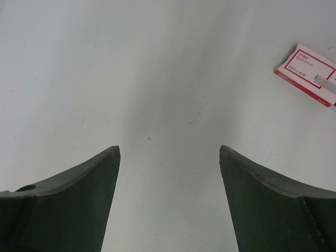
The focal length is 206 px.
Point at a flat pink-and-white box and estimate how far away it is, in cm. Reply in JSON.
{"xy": [310, 73], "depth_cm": 22.1}
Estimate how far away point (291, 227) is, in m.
0.06
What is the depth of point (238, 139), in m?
0.24
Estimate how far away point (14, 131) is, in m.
0.33
